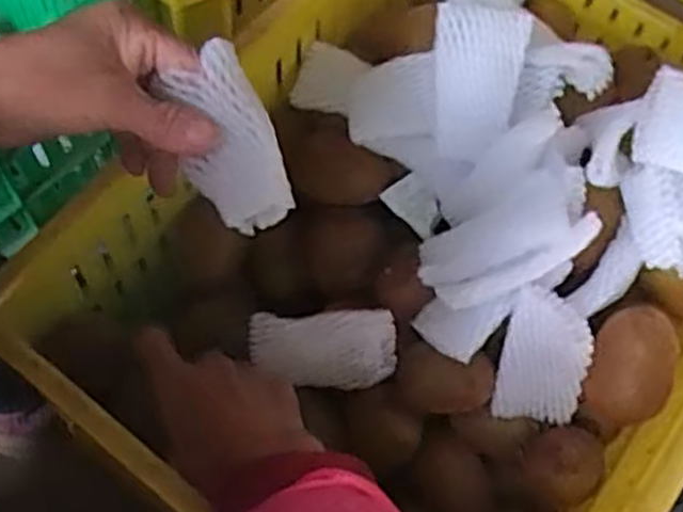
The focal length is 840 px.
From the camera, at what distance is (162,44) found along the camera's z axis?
39.7cm

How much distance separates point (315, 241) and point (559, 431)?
19.3 cm

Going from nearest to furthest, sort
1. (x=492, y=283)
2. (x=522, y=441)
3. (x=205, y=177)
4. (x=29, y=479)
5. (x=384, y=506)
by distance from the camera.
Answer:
(x=384, y=506) < (x=205, y=177) < (x=492, y=283) < (x=522, y=441) < (x=29, y=479)

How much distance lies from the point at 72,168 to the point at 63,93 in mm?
306

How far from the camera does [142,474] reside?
0.42 m

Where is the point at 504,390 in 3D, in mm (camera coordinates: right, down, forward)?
(99, 82, 518)

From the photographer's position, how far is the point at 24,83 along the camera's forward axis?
37.3 centimetres

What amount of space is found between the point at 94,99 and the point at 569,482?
1.149ft

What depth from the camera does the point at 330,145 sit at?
0.55 metres

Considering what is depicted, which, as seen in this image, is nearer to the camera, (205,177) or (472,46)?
(205,177)

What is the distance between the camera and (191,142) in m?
0.41

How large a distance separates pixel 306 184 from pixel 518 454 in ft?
0.71

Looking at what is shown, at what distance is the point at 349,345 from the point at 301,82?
0.19 meters

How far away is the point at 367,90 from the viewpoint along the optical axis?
22.18 inches

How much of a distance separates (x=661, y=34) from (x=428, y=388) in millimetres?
338

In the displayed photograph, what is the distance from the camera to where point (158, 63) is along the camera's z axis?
0.40m

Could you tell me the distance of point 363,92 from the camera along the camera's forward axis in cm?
56.5

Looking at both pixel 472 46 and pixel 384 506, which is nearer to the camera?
pixel 384 506

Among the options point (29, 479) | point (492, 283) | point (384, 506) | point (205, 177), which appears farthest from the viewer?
point (29, 479)

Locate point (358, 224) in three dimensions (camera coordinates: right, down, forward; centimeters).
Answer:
(1.1, -2.1, 55.2)

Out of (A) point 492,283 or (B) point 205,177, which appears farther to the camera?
(A) point 492,283

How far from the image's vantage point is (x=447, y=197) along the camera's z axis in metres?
0.55

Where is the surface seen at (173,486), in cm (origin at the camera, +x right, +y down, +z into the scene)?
(-8.3, 11.5, 41.5)
